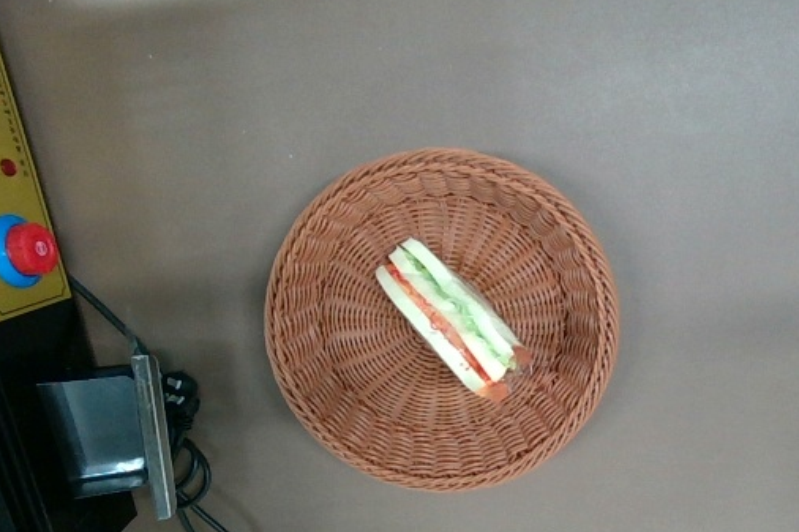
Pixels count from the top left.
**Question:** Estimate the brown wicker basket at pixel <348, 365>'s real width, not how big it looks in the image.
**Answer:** Approximately 11.3 in

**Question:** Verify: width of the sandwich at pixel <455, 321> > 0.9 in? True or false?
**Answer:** True

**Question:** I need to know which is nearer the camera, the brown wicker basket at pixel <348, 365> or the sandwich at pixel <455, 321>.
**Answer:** The sandwich

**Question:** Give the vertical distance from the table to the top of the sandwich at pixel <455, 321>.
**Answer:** Approximately 5.0 in

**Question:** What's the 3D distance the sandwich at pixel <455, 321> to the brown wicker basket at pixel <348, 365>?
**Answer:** Approximately 5.7 in

